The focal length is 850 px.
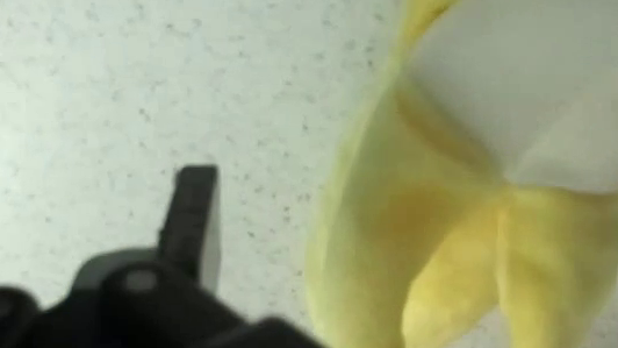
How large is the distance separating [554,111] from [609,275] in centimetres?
3.8

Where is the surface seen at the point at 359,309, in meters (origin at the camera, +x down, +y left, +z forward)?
(0.025, -0.009, 0.164)

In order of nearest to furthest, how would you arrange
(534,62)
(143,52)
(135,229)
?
(534,62), (143,52), (135,229)

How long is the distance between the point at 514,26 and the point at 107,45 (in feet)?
0.375

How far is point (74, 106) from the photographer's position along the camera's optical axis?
239mm

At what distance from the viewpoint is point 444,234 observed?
17.2 cm

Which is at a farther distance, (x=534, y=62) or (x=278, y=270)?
(x=278, y=270)

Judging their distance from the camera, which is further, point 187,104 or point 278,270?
point 278,270

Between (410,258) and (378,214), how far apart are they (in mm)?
10

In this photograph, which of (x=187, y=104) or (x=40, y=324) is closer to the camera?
(x=40, y=324)

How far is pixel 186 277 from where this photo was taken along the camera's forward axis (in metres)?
0.120

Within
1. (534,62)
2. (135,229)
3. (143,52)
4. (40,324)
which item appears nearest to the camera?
(40,324)

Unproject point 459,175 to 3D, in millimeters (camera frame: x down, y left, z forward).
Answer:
(0, -30, 171)

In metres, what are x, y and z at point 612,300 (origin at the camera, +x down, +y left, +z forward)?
(0.035, -0.085, 0.247)

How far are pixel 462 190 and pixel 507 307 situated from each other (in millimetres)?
26

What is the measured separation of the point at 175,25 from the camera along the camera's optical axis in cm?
22.1

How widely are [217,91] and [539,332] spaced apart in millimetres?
104

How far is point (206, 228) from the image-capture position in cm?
13.4

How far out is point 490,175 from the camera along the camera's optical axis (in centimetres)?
17.2

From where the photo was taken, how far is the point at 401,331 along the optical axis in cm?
16.4

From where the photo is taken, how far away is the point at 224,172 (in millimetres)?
243

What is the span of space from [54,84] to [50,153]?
23mm

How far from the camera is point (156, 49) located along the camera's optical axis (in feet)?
0.742
